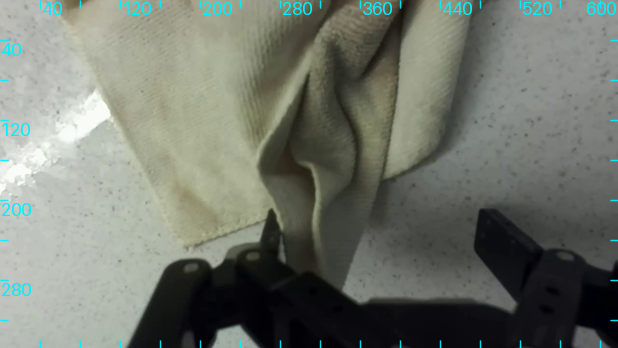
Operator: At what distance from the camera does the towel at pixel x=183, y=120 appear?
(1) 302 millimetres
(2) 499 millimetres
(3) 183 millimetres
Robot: 3
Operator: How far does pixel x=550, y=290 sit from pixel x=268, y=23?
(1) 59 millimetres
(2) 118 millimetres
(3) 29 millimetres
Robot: 2
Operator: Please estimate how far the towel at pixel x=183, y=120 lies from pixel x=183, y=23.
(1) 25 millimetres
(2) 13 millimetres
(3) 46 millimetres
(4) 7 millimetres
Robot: 3
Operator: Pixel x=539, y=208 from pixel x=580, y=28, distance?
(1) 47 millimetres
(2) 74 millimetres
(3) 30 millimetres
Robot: 2
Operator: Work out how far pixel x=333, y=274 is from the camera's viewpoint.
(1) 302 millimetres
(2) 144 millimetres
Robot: 2
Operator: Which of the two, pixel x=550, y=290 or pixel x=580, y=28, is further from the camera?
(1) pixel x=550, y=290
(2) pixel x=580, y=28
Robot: 2
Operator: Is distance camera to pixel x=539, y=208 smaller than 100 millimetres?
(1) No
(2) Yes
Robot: 1
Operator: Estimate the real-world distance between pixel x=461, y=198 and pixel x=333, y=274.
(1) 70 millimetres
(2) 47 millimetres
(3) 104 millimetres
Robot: 1
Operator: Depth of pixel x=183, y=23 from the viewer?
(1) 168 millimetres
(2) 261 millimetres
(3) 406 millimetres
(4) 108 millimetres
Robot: 1
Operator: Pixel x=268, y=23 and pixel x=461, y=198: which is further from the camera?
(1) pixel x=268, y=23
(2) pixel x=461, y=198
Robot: 2
